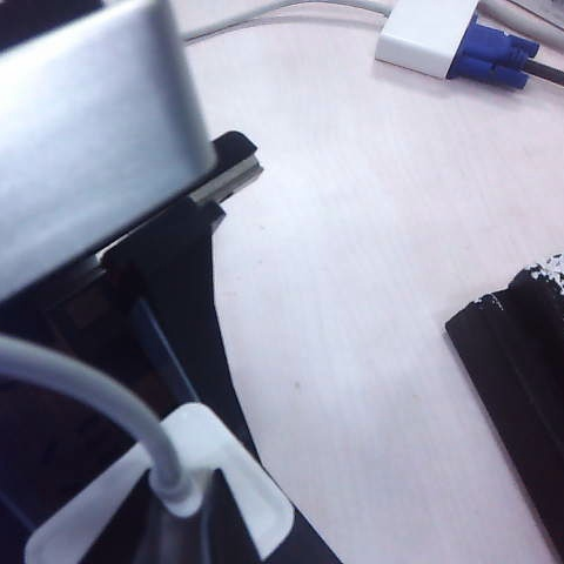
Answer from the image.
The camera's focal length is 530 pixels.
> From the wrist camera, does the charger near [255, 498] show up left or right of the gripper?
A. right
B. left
A. right
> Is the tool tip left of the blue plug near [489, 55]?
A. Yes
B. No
A. Yes
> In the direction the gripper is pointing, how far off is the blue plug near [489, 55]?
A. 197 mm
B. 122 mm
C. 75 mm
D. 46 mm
A. 197 mm
